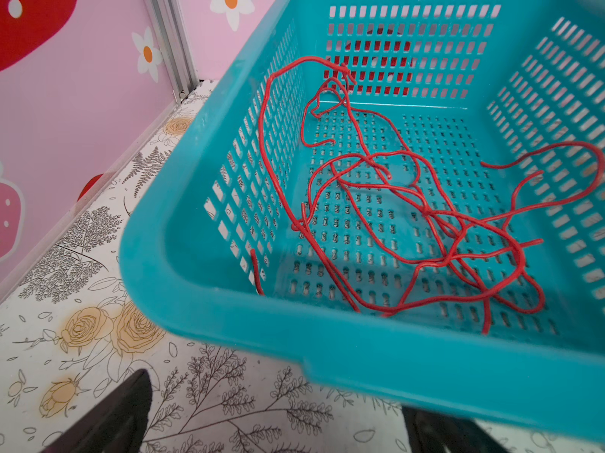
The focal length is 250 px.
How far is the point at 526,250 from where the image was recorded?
20.5 centimetres

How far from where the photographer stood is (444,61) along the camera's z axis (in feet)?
0.995

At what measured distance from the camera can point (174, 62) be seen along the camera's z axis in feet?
1.292

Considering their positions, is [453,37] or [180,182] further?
[453,37]

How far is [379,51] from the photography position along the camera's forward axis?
30.0cm

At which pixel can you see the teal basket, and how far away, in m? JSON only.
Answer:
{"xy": [278, 337], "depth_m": 0.059}

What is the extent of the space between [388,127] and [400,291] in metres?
0.194

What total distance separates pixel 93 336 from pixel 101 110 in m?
0.269

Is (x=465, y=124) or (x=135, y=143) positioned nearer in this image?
(x=465, y=124)

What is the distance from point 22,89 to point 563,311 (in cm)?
45.4

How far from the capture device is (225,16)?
364 millimetres

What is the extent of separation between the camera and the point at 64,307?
0.540ft

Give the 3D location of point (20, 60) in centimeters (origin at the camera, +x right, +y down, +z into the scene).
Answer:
(-25.4, -14.1, 21.0)

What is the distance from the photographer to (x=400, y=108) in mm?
325

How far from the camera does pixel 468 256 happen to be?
7.29 inches

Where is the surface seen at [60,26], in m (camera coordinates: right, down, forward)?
(-0.243, -0.188, 0.239)

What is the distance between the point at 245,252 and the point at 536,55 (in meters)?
0.315
